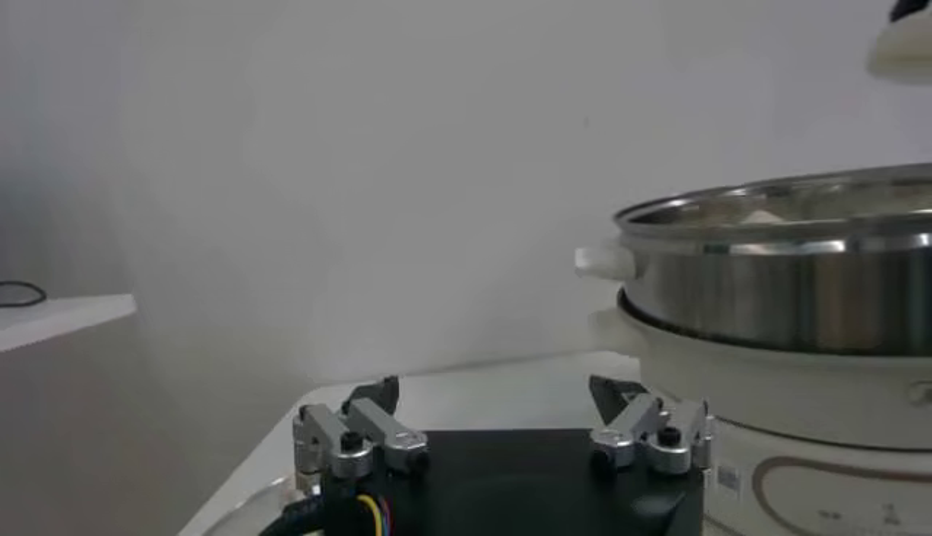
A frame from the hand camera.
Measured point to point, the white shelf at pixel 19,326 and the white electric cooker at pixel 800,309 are 56.5 cm apart.
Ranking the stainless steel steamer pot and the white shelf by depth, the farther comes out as the white shelf.
